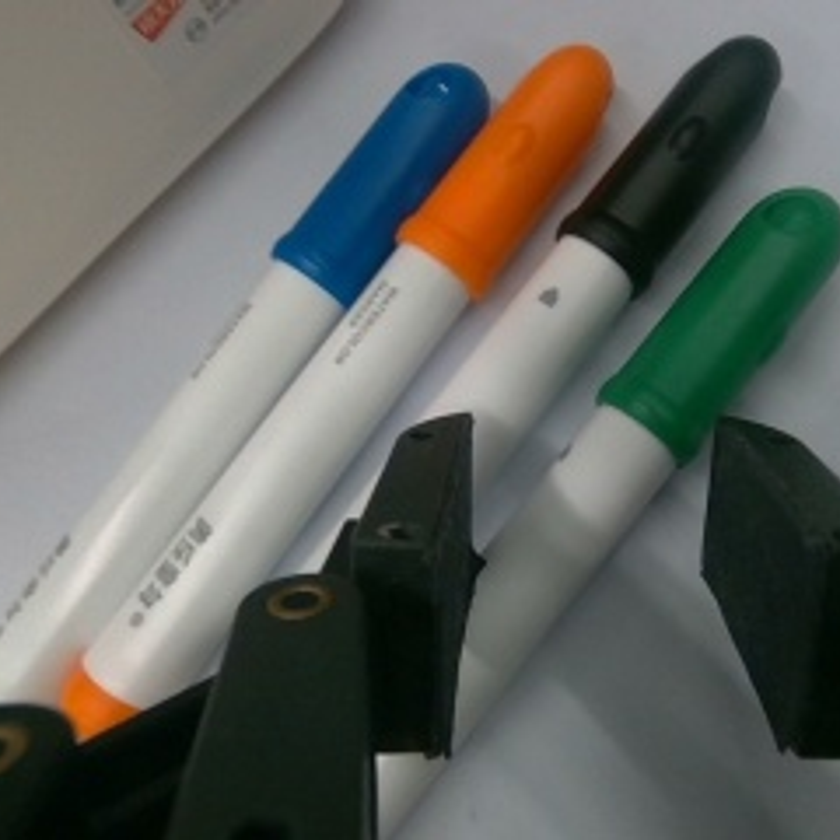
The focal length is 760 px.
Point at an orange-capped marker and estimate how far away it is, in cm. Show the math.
Location: (155, 649)
Edges: (305, 369), (376, 421)
Size in pixels = sqrt((376 - 305)^2 + (421 - 369)^2) = 88 px
Physical size ≈ 1.4 cm
Distance = focal length * physical size / size in pixels = 760 * 1.4 / 88 = 12.1 cm
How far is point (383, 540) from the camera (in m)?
0.070
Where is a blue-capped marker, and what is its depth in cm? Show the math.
Location: (330, 253)
Edges: (190, 383), (252, 429)
Size in pixels = sqrt((252 - 190)^2 + (429 - 383)^2) = 77 px
Physical size ≈ 1.3 cm
Distance = focal length * physical size / size in pixels = 760 * 1.3 / 77 = 12.8 cm
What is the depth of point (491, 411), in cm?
11.5
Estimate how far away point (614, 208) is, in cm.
11.9
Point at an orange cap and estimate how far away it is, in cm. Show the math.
Location: (470, 225)
Edges: (443, 260), (604, 58)
Size in pixels = sqrt((604 - 443)^2 + (260 - 58)^2) = 258 px
Physical size ≈ 4.5 cm
Distance = focal length * physical size / size in pixels = 760 * 4.5 / 258 = 13.3 cm
